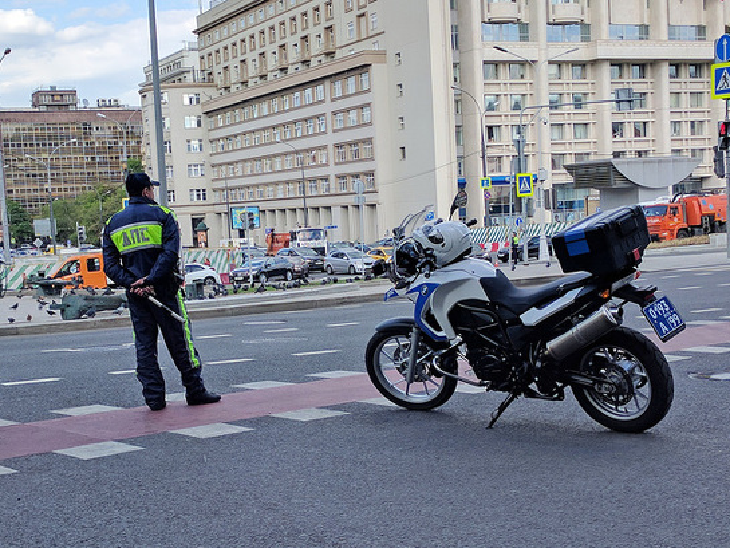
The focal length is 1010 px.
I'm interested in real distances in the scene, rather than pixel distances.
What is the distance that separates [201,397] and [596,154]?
7325 cm

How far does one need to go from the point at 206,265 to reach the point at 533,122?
3670 centimetres

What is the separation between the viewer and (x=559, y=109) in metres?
76.8

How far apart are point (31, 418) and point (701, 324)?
8.41 m

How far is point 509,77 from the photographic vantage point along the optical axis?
250ft

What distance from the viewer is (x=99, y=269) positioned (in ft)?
140

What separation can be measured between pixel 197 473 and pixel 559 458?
2148 millimetres

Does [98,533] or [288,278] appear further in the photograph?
[288,278]

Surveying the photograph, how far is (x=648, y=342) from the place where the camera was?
21.1 feet

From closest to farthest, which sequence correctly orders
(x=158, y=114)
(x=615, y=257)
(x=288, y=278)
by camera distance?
1. (x=615, y=257)
2. (x=158, y=114)
3. (x=288, y=278)

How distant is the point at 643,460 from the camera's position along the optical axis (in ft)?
19.1

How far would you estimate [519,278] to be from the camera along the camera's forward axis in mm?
25842

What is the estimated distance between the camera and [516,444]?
6.45m

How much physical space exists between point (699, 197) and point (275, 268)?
23.4 m

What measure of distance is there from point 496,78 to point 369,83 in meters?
10.1

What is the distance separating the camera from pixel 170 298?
828 cm

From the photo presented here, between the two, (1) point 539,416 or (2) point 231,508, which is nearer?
(2) point 231,508

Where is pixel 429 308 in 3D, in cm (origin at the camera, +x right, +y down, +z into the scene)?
(47, 26, 740)

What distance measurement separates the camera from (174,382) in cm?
995

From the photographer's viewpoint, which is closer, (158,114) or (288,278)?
(158,114)

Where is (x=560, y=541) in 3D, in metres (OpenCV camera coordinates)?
(0.85, 1.16, 4.36)

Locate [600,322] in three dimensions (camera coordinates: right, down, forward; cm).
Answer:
(150, 31, 638)

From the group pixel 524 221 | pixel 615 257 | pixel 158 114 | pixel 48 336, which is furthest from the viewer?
pixel 524 221
